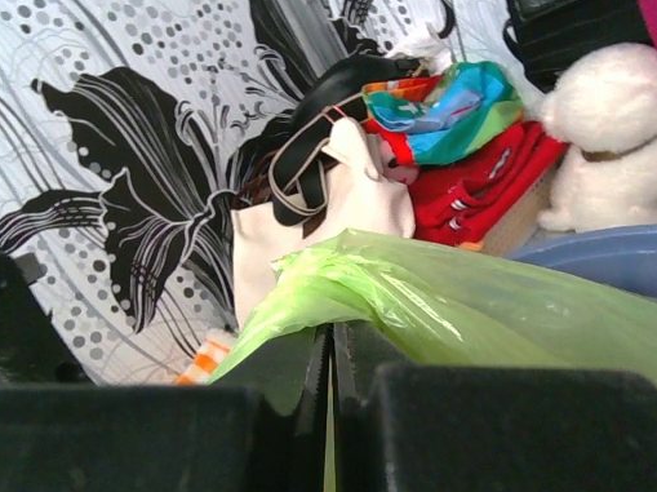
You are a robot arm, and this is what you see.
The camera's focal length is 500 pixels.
Operator: How far does the camera sit from the surface at (x=453, y=110) in cm? Return JSON.
Robot: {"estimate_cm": 63.1}
Operator: Which of the surface at (x=307, y=141) and the surface at (x=257, y=402) is at the greater distance from the camera? Return JSON.
Robot: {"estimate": "surface at (x=307, y=141)"}
Operator: how far away is the surface at (x=453, y=110) from the surface at (x=257, y=402)
[cm] Return JSON.
Robot: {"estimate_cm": 64.3}
Operator: How far does the camera sit from the surface at (x=302, y=220) in cm? Return JSON.
Robot: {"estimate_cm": 67.2}
Operator: Is the surface at (x=445, y=131) less than 100 cm away from where the picture was taken? Return JSON.
Robot: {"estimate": true}
Operator: The surface at (x=52, y=18) — depth in cm? Return JSON.
Robot: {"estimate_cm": 57.6}
Operator: The surface at (x=510, y=400) is how far from the camera in cm? Return JSON.
Robot: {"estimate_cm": 3.4}
